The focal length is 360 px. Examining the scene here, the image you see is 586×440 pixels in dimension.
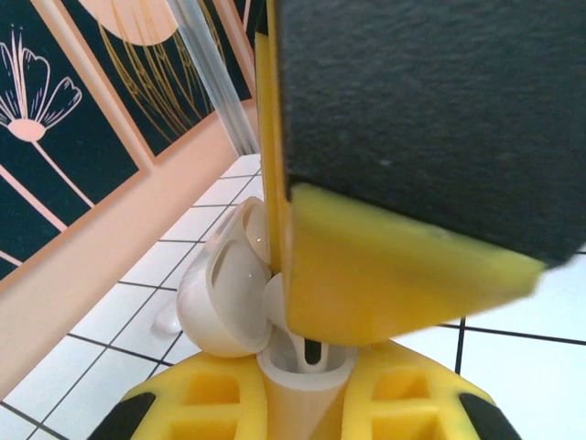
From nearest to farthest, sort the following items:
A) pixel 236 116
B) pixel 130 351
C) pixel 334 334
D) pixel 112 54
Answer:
pixel 334 334
pixel 130 351
pixel 112 54
pixel 236 116

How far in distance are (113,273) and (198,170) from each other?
0.271 m

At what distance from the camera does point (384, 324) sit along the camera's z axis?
59mm

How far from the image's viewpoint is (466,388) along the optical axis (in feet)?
0.207

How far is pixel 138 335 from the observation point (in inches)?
17.79

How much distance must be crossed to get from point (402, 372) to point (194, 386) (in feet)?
0.129

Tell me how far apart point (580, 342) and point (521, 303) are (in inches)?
1.93

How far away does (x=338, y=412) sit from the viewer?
6.9cm

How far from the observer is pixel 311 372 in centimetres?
7.0

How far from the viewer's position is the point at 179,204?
27.77 inches

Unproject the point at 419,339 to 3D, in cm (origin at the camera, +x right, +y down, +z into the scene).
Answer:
(11.4, 10.4, 31.9)

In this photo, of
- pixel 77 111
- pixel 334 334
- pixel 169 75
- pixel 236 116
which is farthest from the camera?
pixel 236 116

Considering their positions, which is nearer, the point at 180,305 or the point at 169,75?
the point at 180,305

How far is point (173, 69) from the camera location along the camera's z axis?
70.1 cm

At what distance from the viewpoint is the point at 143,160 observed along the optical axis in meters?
0.638

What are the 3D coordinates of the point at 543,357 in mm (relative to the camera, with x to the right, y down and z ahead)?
(191, 103, 272)

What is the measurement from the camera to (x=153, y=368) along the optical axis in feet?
1.311

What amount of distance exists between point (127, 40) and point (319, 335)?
70.1 cm

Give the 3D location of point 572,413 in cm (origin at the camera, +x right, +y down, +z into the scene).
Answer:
(18.7, 12.7, 23.9)

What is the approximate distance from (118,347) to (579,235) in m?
0.498

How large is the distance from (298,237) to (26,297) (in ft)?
1.852

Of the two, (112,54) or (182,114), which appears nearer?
(112,54)

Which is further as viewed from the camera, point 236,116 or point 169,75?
point 236,116
